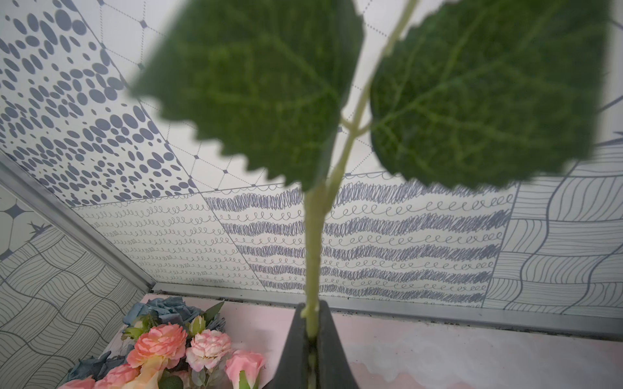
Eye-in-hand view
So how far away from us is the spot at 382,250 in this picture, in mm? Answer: 332 millimetres
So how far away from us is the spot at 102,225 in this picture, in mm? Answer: 499 millimetres
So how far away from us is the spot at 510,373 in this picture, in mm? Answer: 286 millimetres
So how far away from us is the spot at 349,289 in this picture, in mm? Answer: 418 millimetres
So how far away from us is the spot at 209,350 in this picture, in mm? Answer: 338 millimetres
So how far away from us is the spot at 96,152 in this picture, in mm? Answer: 352 millimetres
